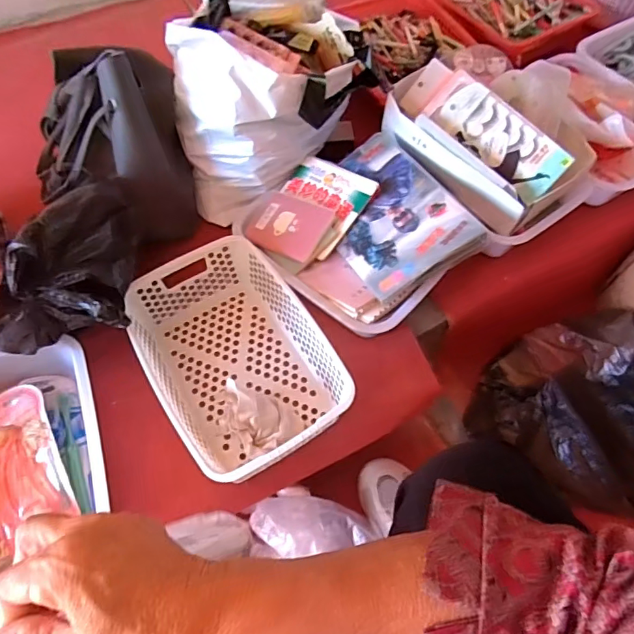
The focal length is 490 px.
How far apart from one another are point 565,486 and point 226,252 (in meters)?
0.622

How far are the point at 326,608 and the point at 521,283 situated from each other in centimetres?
64.3

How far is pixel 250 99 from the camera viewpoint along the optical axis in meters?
0.634

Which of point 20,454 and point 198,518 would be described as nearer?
point 198,518

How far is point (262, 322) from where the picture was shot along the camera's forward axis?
2.326 feet

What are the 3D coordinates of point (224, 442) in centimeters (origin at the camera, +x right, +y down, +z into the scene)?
(-11.8, 16.1, 61.9)

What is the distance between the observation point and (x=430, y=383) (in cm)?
68.3

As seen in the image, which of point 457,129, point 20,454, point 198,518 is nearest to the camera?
point 198,518

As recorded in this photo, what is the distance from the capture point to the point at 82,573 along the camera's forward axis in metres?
0.210

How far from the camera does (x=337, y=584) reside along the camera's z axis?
23.2cm

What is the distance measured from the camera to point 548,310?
31.11 inches

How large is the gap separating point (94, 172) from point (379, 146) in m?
0.416

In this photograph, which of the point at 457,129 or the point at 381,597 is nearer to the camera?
the point at 381,597

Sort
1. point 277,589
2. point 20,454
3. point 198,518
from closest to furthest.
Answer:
point 277,589 → point 198,518 → point 20,454

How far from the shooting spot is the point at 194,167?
29.91 inches

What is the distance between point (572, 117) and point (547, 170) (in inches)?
4.66

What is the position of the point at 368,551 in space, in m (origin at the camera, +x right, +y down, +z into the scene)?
(0.026, 0.121, 0.251)

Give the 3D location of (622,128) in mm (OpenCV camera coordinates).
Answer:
(437, -270, 694)

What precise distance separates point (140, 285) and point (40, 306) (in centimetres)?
13.7

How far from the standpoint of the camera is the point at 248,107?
0.641 meters

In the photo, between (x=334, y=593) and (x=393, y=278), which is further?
(x=393, y=278)

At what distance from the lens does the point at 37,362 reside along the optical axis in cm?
66.9

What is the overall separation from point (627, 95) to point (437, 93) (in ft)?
1.160
